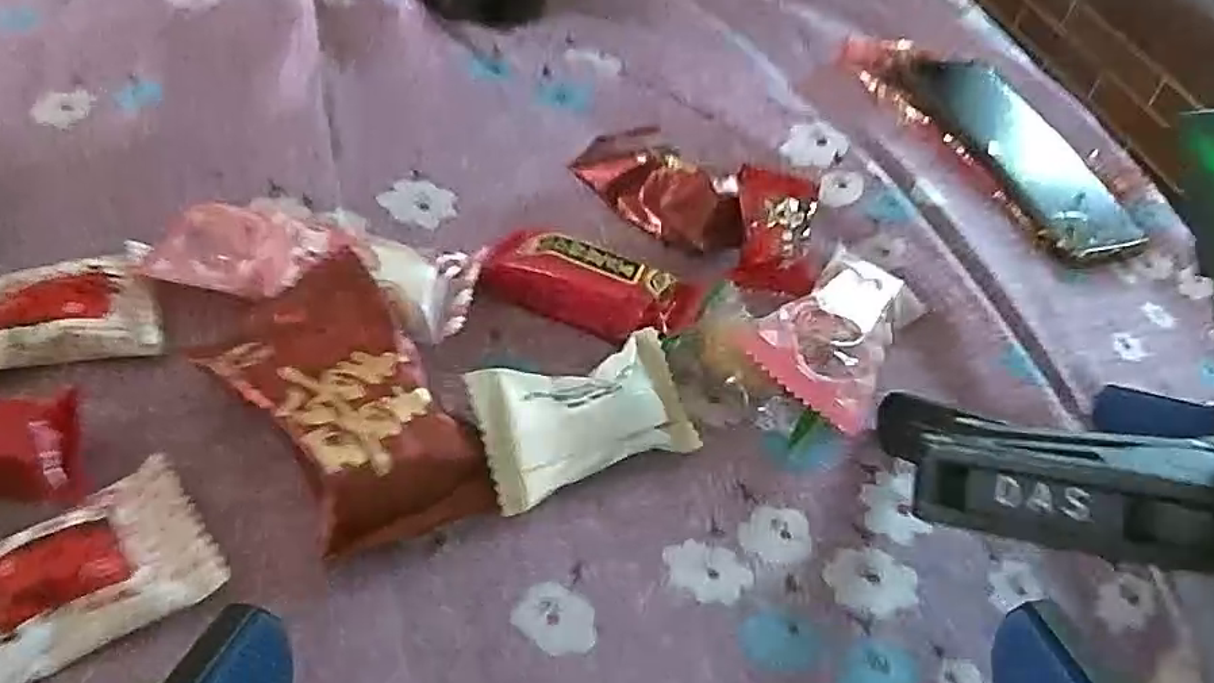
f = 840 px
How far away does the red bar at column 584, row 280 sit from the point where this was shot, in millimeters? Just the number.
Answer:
230
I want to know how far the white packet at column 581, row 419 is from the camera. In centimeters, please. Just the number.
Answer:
20.2
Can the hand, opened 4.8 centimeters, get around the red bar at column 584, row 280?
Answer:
yes
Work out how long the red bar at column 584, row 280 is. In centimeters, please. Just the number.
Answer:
6.2
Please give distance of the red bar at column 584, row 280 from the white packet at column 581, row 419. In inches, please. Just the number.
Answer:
1.8
